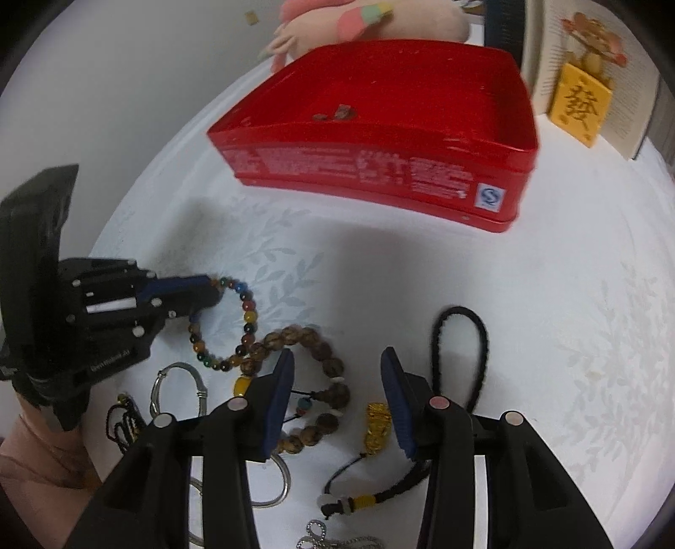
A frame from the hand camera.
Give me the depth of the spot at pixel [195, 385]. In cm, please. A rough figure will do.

16

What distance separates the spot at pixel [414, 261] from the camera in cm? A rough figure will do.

15

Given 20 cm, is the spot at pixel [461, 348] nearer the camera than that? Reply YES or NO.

YES

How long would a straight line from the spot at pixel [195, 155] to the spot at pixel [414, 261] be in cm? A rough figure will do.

36

